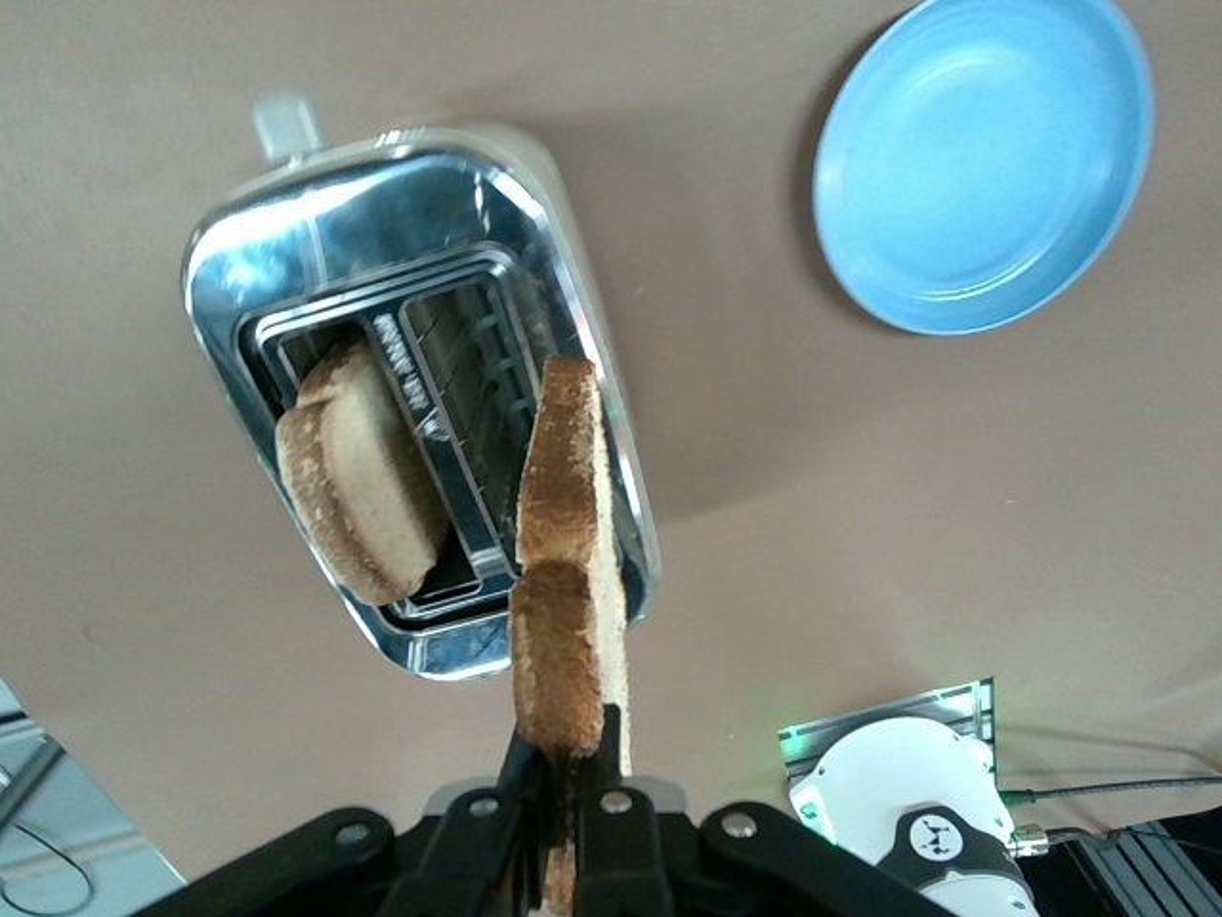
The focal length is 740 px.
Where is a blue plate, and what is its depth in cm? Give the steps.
Pixel: (984, 161)
Edges: (814, 168), (1144, 168)
Size in pixels = 1144 - 814 = 330 px
Real size: about 20.2 cm
Depth = focal length * real size / size in pixels = 740 * 20.2 / 330 = 45.3 cm
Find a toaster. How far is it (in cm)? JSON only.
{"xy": [575, 287], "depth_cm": 29.7}
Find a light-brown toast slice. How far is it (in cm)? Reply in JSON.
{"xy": [568, 554], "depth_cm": 14.8}
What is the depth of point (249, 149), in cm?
42.2
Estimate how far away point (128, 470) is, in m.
0.504
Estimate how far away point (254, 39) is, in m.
0.399
